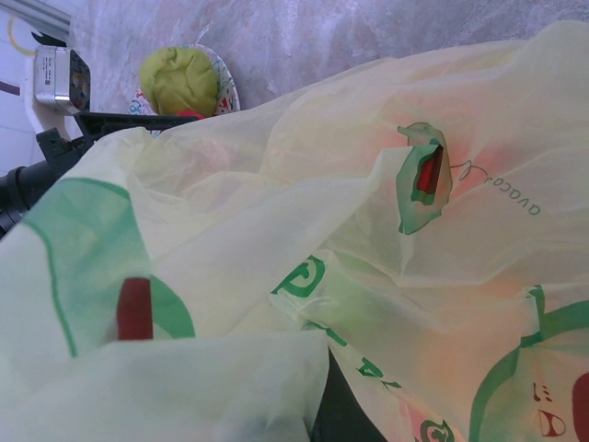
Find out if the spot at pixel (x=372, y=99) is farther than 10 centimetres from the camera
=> Yes
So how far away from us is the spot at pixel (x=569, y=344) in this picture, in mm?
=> Roughly 153 millimetres from the viewpoint.
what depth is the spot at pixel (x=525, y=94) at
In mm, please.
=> 175 millimetres or so.
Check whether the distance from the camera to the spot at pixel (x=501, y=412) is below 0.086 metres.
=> No
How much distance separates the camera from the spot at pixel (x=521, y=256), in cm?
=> Approximately 17.3 centimetres.
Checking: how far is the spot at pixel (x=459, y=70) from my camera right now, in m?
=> Around 0.192 metres.
